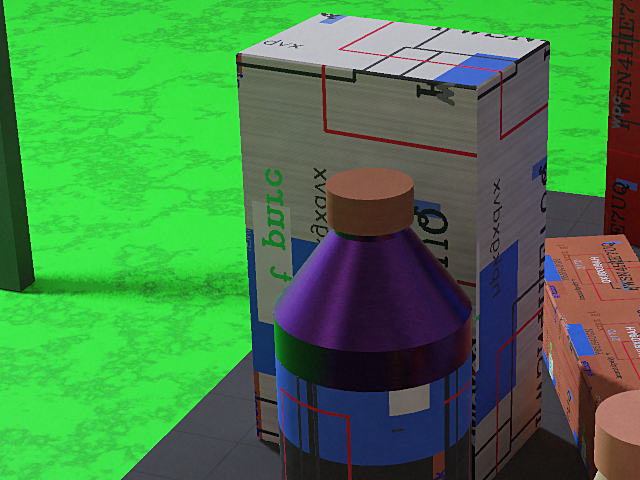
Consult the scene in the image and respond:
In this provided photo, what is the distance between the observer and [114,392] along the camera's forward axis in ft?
6.639

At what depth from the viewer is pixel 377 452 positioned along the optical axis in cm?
54.0

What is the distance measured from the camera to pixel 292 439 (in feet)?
1.825

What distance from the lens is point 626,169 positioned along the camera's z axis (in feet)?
2.776

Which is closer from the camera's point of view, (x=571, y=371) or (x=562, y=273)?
(x=571, y=371)

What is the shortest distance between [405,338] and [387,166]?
93mm

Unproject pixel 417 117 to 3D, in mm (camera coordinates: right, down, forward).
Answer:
(36, -45, 583)

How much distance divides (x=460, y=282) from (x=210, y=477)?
0.140 m

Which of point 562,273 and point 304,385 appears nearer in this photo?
point 304,385

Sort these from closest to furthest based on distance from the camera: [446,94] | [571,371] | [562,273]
[446,94], [571,371], [562,273]

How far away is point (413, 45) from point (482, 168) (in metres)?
0.064

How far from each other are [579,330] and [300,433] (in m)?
0.179

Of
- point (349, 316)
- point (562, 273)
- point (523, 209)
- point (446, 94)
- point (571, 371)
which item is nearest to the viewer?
point (349, 316)

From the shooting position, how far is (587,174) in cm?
267.4

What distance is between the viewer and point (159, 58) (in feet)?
11.112

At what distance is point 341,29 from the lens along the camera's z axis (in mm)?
641

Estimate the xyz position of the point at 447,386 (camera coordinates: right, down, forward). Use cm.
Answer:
(4.4, 5.0, 54.1)

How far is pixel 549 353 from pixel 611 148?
168mm

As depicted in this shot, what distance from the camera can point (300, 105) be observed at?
608mm

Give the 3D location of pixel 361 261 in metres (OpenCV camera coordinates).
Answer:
(0.014, 0.007, 0.532)

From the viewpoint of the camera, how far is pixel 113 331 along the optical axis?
2.185m

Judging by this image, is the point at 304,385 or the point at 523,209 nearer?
the point at 304,385

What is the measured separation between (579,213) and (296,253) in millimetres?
312
